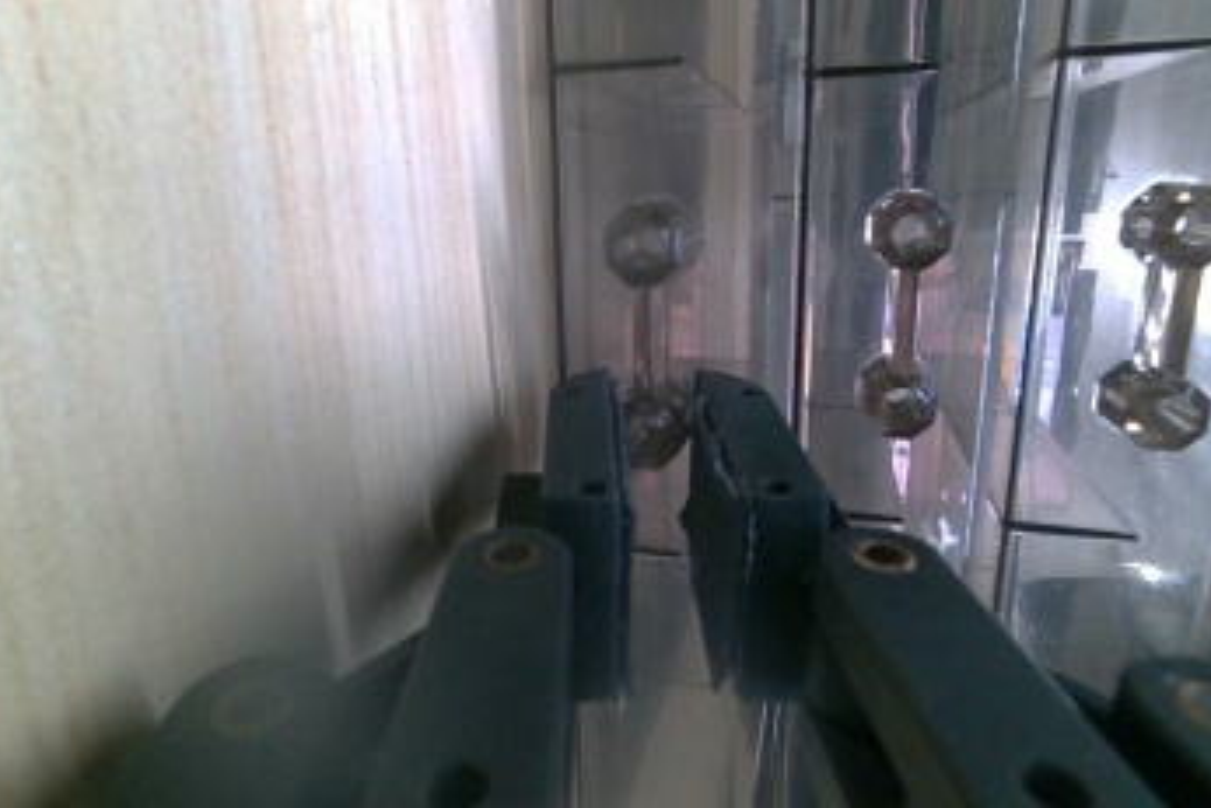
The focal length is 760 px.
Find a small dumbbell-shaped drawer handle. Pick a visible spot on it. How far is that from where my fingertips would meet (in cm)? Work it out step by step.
Where the fingertips would meet: pixel (646, 446), depth ≈ 11.2 cm
Small dumbbell-shaped drawer handle: pixel (1184, 222), depth ≈ 8.8 cm
Forward = object depth - fingertip depth = 8.8 - 11.2 = -2.4 cm
Right of the fingertips ≈ 6.1 cm
Down from the fingertips ≈ -2.8 cm
Total distance = √(forward² + right² + down²) = √((-2.4)² + 6.1² + (-2.8)²) = 7.1 cm
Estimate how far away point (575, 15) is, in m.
0.092
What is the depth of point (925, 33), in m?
0.099
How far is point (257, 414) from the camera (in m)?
0.060
